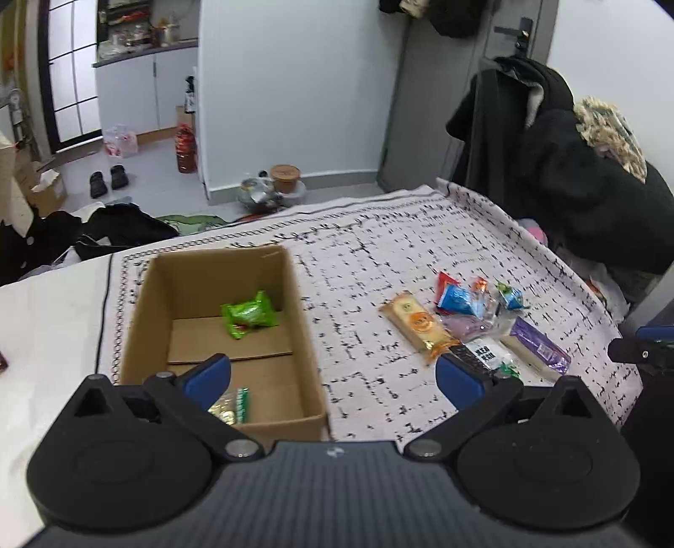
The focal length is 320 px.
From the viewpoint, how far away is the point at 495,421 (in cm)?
7.0

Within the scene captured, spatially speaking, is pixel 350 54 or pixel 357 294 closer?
pixel 357 294

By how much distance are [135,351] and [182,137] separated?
157.7 centimetres

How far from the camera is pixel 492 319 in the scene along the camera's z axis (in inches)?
14.67

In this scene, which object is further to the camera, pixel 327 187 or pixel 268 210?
pixel 327 187

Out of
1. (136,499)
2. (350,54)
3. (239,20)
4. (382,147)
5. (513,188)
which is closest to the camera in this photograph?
(136,499)

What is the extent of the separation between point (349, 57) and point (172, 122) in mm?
1529

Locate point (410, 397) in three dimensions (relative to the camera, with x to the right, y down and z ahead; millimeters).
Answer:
(78, 119, 300)

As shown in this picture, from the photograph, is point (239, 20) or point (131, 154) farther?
point (131, 154)

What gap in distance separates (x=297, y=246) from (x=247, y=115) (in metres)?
1.002

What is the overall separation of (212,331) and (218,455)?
0.992 feet

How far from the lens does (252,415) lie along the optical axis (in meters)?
0.271

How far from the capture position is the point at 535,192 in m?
0.489

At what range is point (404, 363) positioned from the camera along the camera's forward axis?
336 mm

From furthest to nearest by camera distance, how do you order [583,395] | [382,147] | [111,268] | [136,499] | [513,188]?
[382,147] > [513,188] > [111,268] > [583,395] > [136,499]

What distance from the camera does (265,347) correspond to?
0.328 meters

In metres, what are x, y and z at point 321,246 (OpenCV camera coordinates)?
(-0.020, -0.053, 0.475)

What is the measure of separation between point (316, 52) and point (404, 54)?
0.432 metres

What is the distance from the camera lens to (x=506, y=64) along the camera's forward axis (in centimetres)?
51.1

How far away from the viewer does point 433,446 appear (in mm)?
60

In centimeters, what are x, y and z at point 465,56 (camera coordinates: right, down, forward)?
(49.6, -85.4, 88.9)

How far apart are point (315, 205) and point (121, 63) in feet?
7.135

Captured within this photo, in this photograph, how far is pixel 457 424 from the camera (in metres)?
0.067
